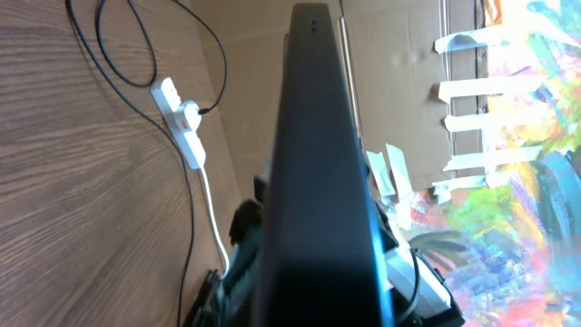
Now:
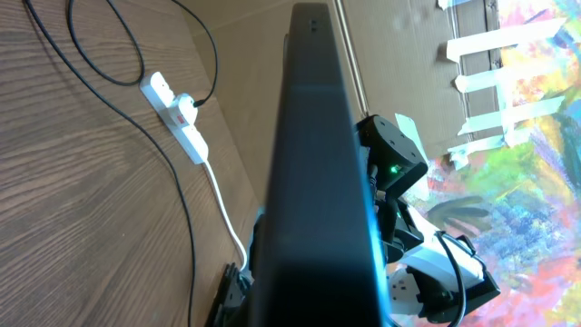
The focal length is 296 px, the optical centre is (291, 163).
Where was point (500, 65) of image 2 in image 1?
[486, 111]
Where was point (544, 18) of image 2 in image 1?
[527, 73]
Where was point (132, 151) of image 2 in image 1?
[136, 148]
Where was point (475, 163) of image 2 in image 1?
[456, 200]
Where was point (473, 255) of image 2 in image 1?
[442, 283]
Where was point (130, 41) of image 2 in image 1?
[147, 46]
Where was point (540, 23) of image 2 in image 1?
[524, 77]
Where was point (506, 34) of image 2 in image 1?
[493, 83]
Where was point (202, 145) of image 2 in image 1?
[201, 152]
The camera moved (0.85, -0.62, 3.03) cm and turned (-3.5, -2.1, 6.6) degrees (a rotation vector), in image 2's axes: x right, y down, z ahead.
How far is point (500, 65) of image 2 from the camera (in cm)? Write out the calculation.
Same point in image 1: (486, 111)
Lens distortion: small
Corrected for the turn = (486, 111) rotated by (3.5, 2.1, -6.6) degrees = (496, 67)
Parallax in x = 496 - 500 = -4 px, too small to triangulate
Depth ≈ 89.3 cm
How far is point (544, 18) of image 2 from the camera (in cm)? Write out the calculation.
Same point in image 1: (527, 73)
Lens distortion: small
Corrected for the turn = (527, 73) rotated by (3.5, 2.1, -6.6) degrees = (538, 21)
Parallax in x = 538 - 544 = -6 px, too small to triangulate
Depth ≈ 84.5 cm
